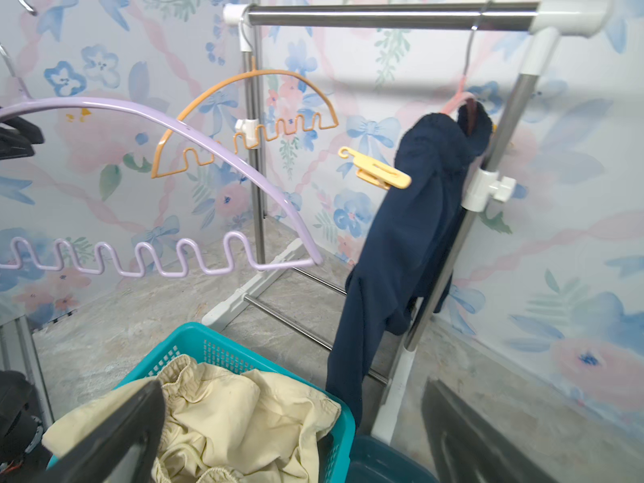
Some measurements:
When you look at this photo, can you tell me which of the two, the spot at (600, 309) or the spot at (485, 353), is positioned farther away from the camera that took it?
Answer: The spot at (485, 353) sits farther back.
What depth does the camera see the spot at (221, 350) at?
Answer: Close to 48.8 cm.
What is the true 3D distance from the spot at (485, 353) to the spot at (221, 350)?
Answer: Somewhere around 58.7 cm.
How far away does the spot at (317, 285) sit from the point where this was shot?
Answer: I'd estimate 76.7 cm.
Say the depth of the spot at (564, 235).
Answer: Around 52.1 cm.
From where this photo was taken, how far away is the spot at (342, 362)?
Answer: Roughly 36.0 cm from the viewpoint.
Straight-line distance, the spot at (600, 309) to the spot at (317, 285)?
Answer: About 56.7 cm.
